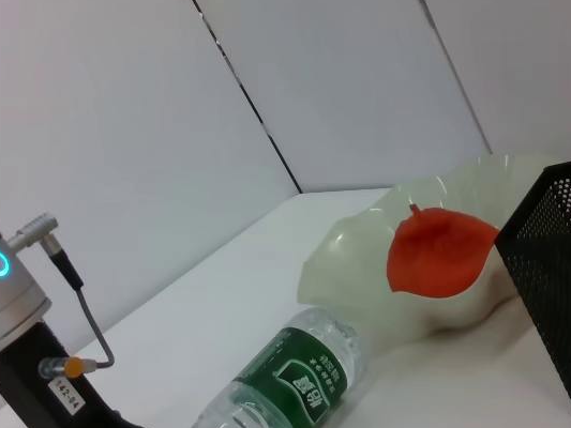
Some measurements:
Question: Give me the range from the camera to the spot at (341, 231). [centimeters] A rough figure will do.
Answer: 57 centimeters

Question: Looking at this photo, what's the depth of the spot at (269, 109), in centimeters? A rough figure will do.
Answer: 92 centimeters

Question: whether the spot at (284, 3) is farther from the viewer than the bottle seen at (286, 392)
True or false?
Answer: true

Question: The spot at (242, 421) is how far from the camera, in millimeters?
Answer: 390 millimeters

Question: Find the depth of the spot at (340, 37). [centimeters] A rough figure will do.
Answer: 71 centimeters

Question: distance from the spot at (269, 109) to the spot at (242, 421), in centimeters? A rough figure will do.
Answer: 60 centimeters

